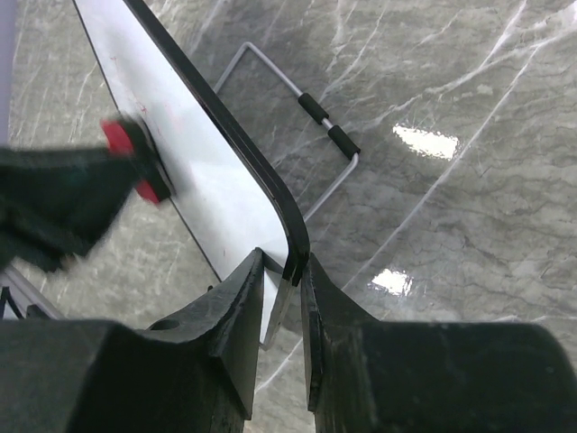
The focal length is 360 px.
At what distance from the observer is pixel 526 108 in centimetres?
19.7

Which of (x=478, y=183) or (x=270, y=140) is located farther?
(x=270, y=140)

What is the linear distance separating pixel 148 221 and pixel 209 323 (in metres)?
0.35

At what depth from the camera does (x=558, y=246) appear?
19.1 centimetres

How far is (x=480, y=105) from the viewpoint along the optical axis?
209 mm

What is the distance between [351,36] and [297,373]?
26.3 cm

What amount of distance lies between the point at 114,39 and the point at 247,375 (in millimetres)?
182

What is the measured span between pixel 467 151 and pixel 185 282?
0.28m

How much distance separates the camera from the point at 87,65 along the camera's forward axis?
1.470ft

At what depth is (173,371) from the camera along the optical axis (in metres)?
0.05

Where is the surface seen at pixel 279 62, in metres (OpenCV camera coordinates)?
(-0.013, -0.123, 0.286)

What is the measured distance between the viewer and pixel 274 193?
117mm

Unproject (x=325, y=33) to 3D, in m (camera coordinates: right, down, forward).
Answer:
(0.022, -0.135, 0.263)

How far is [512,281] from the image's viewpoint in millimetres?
204

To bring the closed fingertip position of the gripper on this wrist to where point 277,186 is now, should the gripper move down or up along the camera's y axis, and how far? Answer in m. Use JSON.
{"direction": "up", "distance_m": 0.028}

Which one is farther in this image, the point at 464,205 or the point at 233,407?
the point at 464,205

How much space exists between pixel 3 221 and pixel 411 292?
0.24 m

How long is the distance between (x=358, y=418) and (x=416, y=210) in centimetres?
21.8

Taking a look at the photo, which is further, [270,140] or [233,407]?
[270,140]

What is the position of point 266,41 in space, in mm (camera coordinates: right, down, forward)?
(-25, -144, 292)

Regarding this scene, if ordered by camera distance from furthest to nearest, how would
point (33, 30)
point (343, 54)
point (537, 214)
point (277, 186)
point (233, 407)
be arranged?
point (33, 30), point (343, 54), point (537, 214), point (277, 186), point (233, 407)

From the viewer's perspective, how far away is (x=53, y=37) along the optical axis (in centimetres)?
49.3

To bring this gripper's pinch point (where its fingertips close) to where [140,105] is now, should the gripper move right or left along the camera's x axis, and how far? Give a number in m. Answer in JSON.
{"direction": "left", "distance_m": 0.090}

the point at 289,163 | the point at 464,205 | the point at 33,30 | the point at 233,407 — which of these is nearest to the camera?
the point at 233,407

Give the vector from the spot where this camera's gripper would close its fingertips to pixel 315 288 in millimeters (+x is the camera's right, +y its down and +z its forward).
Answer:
(11, 2, -49)

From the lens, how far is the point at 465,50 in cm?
21.2

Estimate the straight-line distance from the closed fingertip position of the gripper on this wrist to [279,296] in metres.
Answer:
0.02
